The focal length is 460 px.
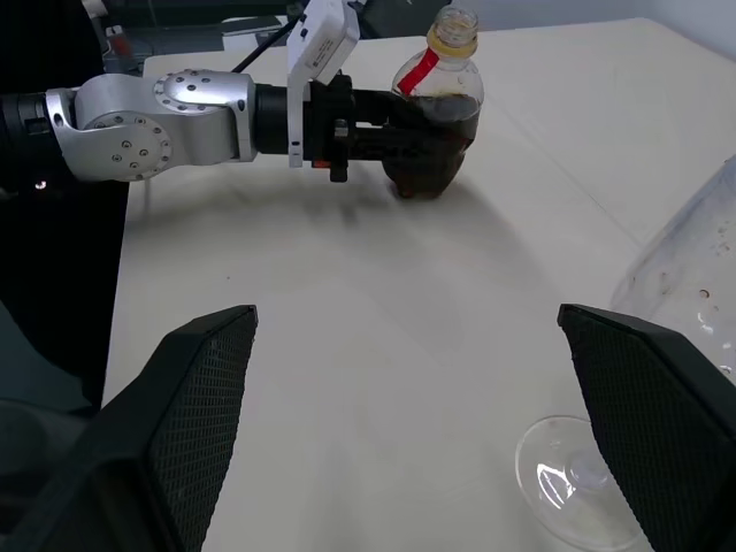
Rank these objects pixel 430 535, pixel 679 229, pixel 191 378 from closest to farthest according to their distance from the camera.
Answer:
pixel 191 378, pixel 679 229, pixel 430 535

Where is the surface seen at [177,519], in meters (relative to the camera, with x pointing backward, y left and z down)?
(-0.062, 0.025, 0.033)

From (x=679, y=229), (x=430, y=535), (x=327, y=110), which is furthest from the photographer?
(x=327, y=110)

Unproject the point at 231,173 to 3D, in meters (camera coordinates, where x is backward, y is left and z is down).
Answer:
(-0.423, 0.122, -0.097)

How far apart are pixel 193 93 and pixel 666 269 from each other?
28.9 cm

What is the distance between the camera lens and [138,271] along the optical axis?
34.0 cm

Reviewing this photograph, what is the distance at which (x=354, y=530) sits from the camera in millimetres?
222

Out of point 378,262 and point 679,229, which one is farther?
point 378,262

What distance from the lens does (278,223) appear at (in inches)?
14.84

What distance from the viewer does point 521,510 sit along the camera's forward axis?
23.0 centimetres

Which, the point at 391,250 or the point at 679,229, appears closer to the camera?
the point at 679,229

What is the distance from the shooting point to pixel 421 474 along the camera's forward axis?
0.241 metres

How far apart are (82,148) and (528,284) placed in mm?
324

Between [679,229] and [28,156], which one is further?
[28,156]

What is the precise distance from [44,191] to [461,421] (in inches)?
12.45

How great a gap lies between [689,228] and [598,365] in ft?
0.250

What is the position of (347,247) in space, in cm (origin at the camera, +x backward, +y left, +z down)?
(-36.1, 1.1, -2.3)

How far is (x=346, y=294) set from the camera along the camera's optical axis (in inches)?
12.88

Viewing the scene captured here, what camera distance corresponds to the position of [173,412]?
6.2 centimetres

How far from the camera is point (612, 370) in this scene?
0.082 metres

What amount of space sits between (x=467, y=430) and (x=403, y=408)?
0.127 ft

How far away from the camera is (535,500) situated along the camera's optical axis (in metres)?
0.233

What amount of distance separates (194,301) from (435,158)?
0.691ft
